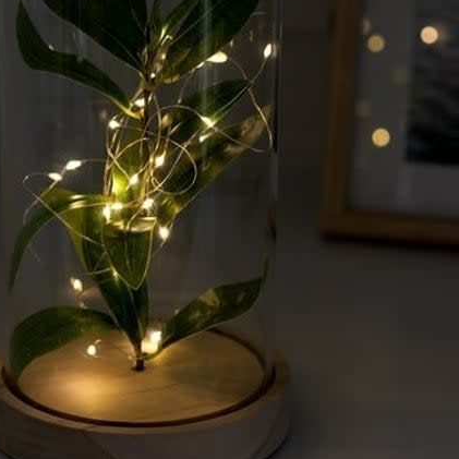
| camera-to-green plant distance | 901 mm |
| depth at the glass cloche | 906 mm |
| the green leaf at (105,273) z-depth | 904 mm |
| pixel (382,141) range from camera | 1159 mm |
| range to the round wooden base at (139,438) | 834 mm |
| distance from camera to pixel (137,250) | 883 mm |
